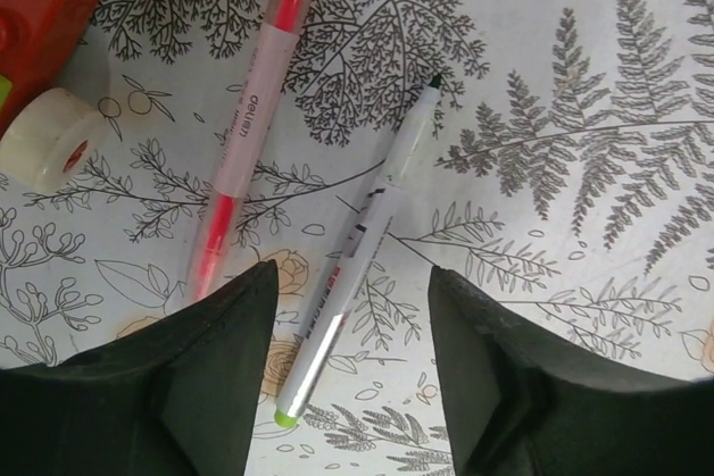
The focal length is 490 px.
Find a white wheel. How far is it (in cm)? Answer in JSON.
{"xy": [48, 140], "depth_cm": 11.8}
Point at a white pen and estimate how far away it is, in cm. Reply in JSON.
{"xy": [360, 236], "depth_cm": 14.7}
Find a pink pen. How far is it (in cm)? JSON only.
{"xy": [247, 134], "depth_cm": 13.3}
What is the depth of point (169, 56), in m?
0.134
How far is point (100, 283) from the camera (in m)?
0.162
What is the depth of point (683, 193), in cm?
15.3
